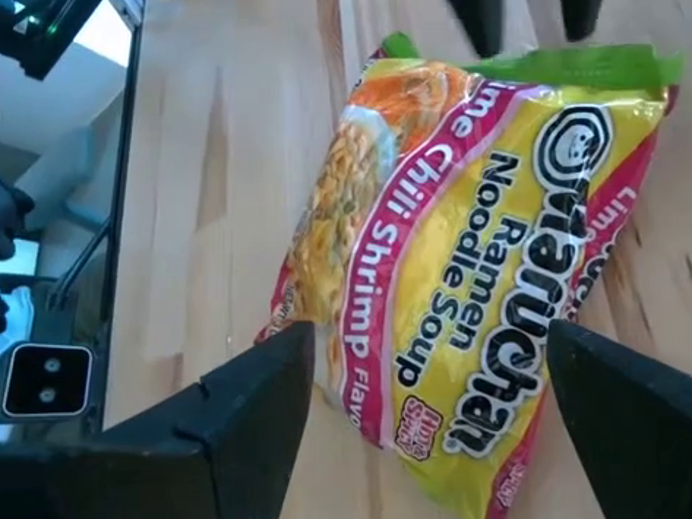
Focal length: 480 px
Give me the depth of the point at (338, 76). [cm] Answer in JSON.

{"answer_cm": 23.2}

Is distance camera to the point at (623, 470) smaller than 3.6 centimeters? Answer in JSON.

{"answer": false}

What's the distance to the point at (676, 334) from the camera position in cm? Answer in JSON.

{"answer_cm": 11.6}

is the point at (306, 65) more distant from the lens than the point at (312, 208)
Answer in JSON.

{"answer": true}

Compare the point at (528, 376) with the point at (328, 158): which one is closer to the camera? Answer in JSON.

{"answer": "point at (528, 376)"}

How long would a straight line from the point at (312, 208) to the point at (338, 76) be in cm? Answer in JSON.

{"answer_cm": 9.2}

